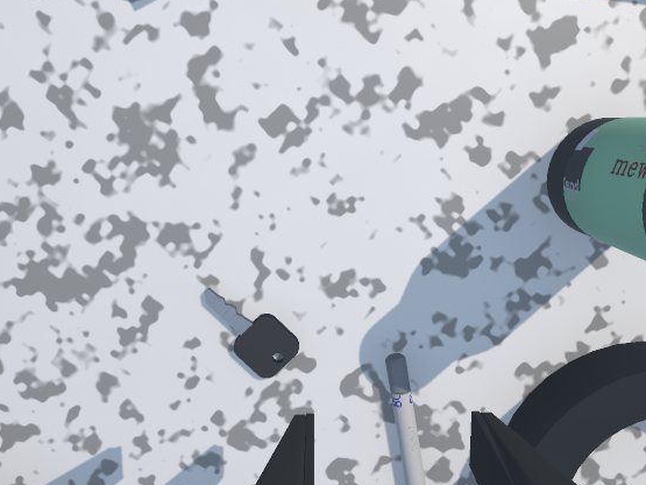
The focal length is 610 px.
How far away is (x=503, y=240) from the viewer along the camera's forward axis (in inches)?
8.72

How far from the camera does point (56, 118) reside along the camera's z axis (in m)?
0.21

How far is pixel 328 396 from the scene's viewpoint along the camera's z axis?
0.762 ft

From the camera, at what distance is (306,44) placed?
0.21 m

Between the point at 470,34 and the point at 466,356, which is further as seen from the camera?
the point at 466,356

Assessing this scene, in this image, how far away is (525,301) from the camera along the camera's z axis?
226mm

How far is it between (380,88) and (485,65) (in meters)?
0.04

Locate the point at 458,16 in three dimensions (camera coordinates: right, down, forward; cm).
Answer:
(4.6, -7.6, 20.5)

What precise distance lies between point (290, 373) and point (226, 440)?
36mm

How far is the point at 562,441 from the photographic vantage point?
0.695 ft

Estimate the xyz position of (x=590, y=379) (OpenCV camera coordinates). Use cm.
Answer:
(9.5, 4.9, 21.5)

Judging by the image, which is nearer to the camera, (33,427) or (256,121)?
(256,121)

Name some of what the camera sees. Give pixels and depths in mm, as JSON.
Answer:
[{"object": "bottle", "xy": [639, 189], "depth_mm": 156}, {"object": "key", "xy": [256, 337], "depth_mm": 223}]

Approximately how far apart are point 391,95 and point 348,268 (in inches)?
2.49

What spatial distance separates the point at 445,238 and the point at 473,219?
0.47 inches

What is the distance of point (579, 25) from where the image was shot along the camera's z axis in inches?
8.14

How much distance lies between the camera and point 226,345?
227mm
